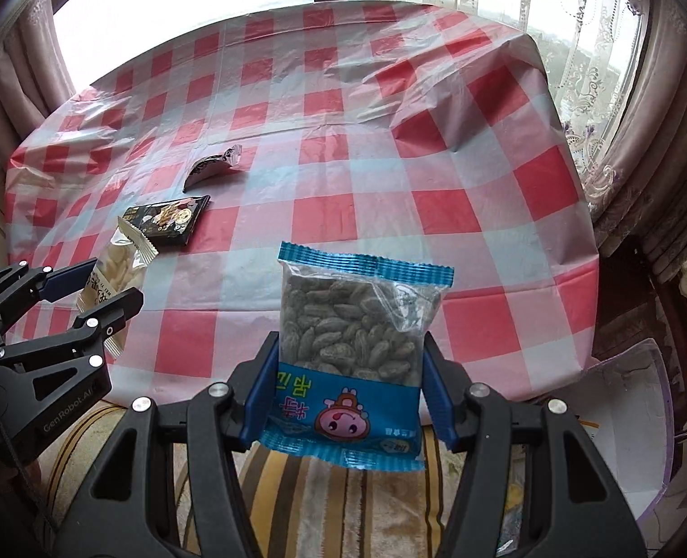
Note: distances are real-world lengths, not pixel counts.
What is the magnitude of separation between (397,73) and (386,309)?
13.49 inches

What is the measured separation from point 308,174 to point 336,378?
0.224 meters

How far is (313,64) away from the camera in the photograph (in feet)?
1.146

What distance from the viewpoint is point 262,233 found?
23.5 centimetres

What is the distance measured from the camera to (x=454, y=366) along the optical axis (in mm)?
91

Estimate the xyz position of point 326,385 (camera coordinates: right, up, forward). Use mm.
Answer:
(-7, -42, 105)

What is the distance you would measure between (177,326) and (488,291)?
0.248 meters

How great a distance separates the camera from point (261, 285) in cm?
21.0

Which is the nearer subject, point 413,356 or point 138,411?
point 138,411

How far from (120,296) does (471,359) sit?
226mm

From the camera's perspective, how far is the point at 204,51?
34.7cm

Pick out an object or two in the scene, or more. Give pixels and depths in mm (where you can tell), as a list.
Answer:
- translucent bin (639, 418)
- striped cushion (323, 504)
- blue seed packet (350, 346): 109 mm

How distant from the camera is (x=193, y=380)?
17.1cm

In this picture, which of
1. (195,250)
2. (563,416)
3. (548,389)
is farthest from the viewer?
(195,250)

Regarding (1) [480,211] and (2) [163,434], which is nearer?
(2) [163,434]

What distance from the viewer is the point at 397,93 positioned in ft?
0.968

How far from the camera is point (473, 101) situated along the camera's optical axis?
224mm

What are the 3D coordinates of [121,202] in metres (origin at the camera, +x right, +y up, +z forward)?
(-0.312, 0.101, 0.285)
